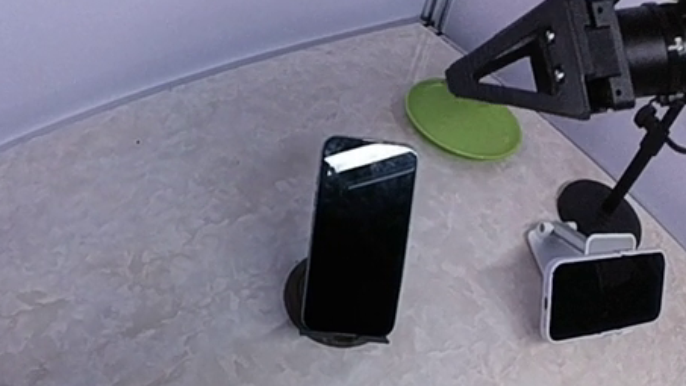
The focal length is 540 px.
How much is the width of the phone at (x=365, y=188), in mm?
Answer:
Maybe 69 mm.
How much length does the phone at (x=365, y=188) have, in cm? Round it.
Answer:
I make the phone at (x=365, y=188) about 14 cm.
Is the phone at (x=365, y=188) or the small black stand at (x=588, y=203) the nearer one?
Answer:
The phone is nearer.
